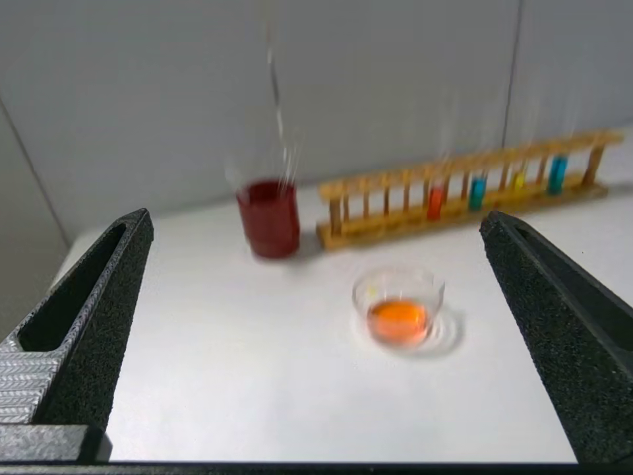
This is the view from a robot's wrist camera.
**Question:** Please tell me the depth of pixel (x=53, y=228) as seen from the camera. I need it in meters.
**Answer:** Approx. 0.710 m

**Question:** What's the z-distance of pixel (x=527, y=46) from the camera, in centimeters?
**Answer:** Approx. 71.6 cm

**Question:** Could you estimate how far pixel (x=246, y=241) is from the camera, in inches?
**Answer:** Approx. 24.0 in

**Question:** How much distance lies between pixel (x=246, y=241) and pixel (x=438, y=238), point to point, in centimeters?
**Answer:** Approx. 26.2 cm

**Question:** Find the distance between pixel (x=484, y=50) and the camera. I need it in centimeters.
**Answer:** Approx. 70.6 cm

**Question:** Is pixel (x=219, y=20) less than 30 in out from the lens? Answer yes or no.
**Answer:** Yes

